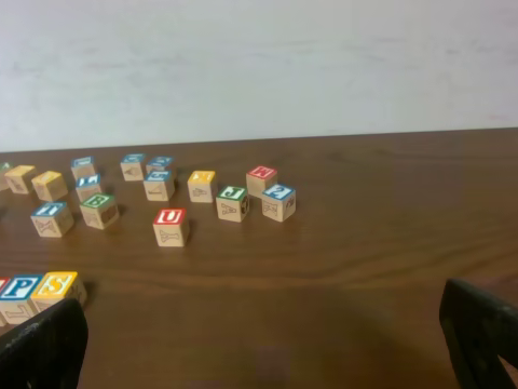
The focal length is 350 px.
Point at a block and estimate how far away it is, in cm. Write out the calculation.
Pixel: (53, 219)
Opposite edges: (45, 204), (61, 235)
Span in pixels = sqrt((61 - 45)**2 + (235 - 204)**2) = 35 px
Physical span ~ 4.1 cm
Distance from the camera = focal length * physical span / span in pixels = 350 * 4.1 / 35 = 41.0 cm
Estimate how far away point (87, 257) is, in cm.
37.6
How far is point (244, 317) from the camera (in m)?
0.298
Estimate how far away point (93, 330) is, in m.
0.296
